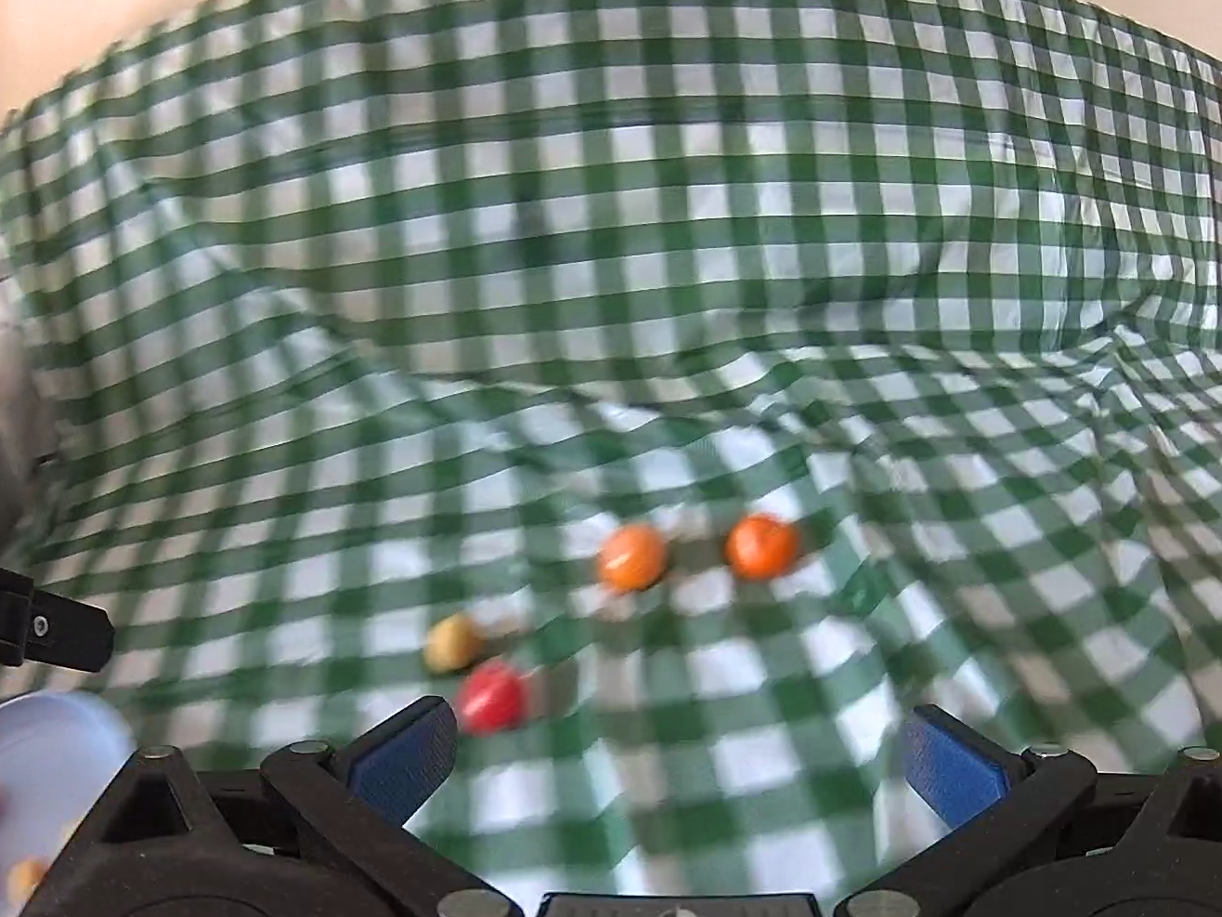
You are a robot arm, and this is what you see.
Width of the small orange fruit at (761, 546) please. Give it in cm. 4.2 cm
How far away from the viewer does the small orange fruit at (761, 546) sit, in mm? 392 mm
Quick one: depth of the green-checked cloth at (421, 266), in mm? 518 mm
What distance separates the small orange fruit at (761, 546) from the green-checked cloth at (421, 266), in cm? 37.3 cm
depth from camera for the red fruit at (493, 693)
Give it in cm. 30.6 cm
